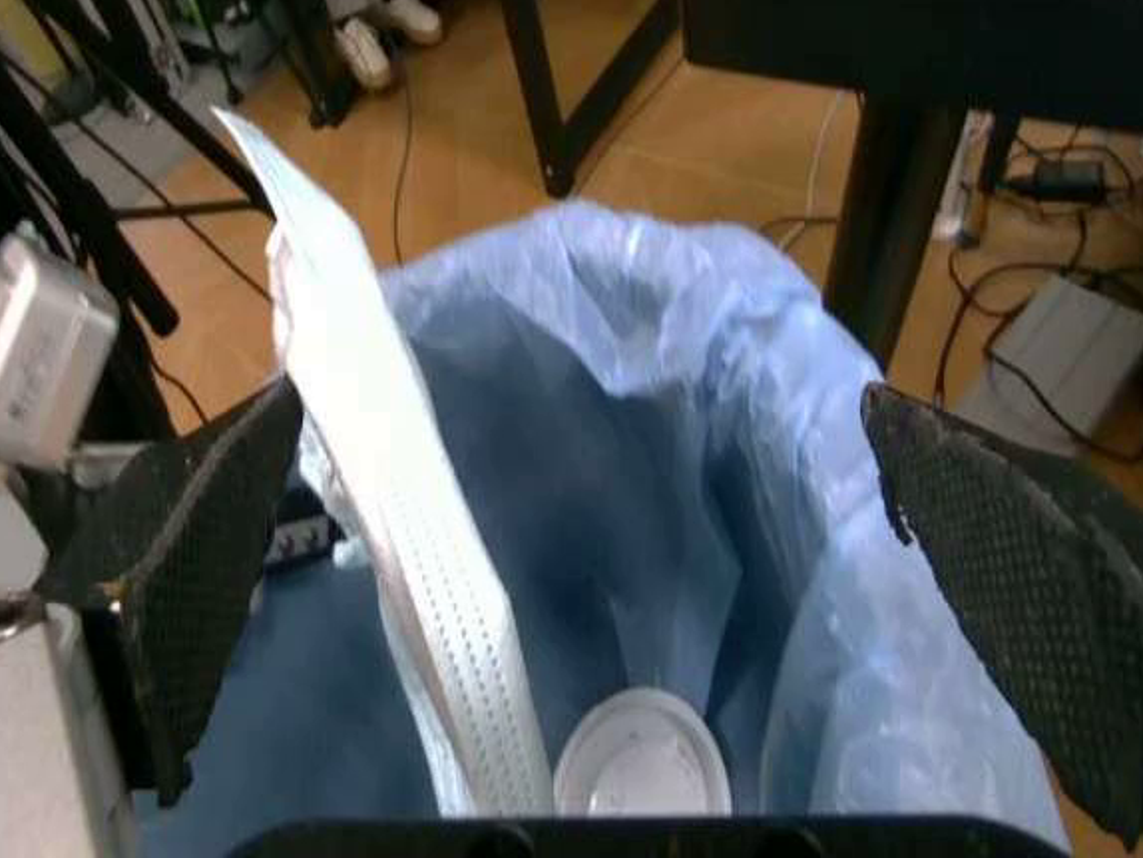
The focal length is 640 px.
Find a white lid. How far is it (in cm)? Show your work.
Pixel: (648, 763)
Edges: (562, 752), (719, 752)
Apparent size = 719 - 562 = 157 px
Real size: about 7.7 cm
Distance from the camera = focal length * real size / apparent size = 640 * 7.7 / 157 = 31.4 cm
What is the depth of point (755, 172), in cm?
131.3
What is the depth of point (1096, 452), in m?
0.831
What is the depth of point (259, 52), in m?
2.173
